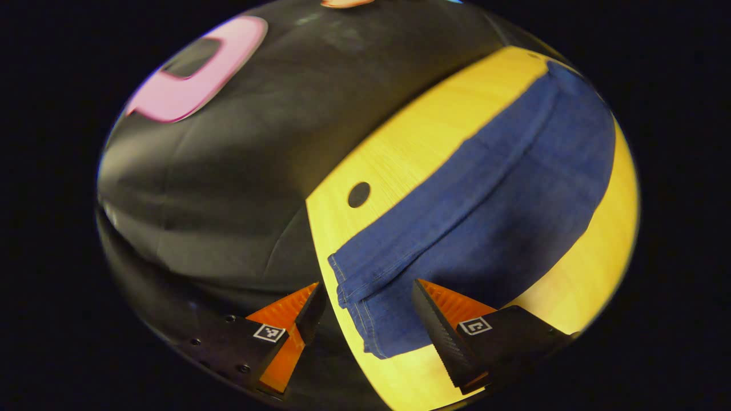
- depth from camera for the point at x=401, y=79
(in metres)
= 0.266
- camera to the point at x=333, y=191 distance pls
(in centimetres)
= 36.0
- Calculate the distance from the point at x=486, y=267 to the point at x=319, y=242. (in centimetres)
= 27.1
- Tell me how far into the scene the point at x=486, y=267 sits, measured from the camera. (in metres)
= 0.128
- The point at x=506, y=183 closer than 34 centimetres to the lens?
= Yes.
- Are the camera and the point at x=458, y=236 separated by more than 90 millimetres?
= Yes.
